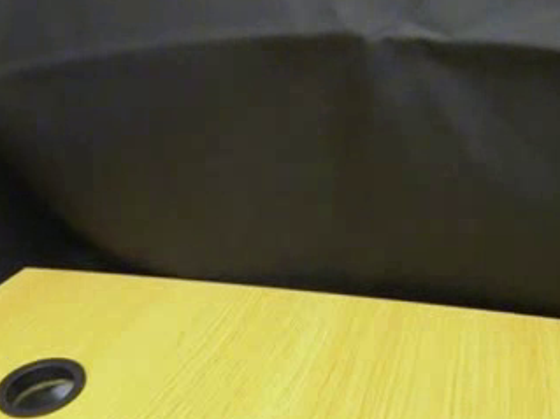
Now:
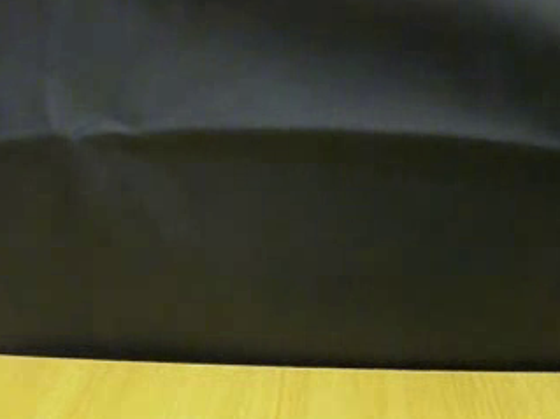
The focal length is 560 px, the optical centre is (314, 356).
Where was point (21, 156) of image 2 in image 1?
[299, 59]
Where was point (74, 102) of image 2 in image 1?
[369, 5]
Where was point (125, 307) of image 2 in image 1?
[402, 240]
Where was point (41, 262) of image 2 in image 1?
[307, 180]
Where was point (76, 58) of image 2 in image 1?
out of view
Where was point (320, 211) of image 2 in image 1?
out of view
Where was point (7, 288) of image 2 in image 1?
[257, 209]
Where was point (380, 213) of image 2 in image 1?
out of view
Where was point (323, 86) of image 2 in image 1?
out of view
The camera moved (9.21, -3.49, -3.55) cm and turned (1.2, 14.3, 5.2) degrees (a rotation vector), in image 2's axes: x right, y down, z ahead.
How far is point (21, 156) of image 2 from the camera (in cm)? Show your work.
In image 1: (299, 59)
Lens distortion: too large to triangulate
Estimated depth ≈ 30.0 cm
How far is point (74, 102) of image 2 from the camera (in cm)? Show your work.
In image 1: (369, 5)
Lens distortion: too large to triangulate
Estimated depth ≈ 28.3 cm
